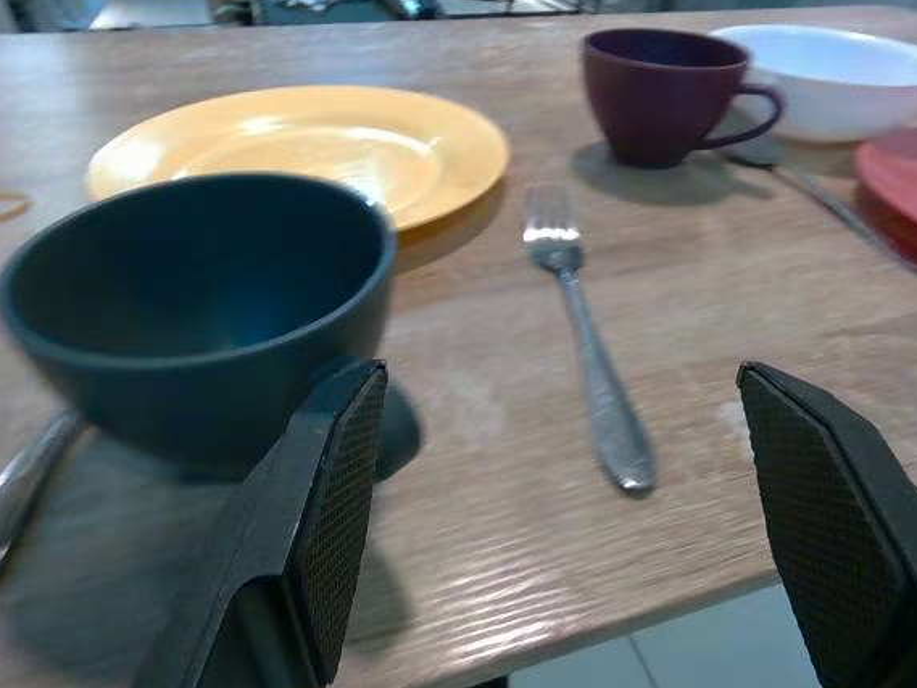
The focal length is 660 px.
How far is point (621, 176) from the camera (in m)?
0.399
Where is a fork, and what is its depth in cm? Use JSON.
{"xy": [550, 232], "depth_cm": 33.0}
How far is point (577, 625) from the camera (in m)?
0.169
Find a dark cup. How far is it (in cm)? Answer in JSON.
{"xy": [661, 87], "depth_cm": 35.1}
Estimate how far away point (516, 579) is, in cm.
17.9
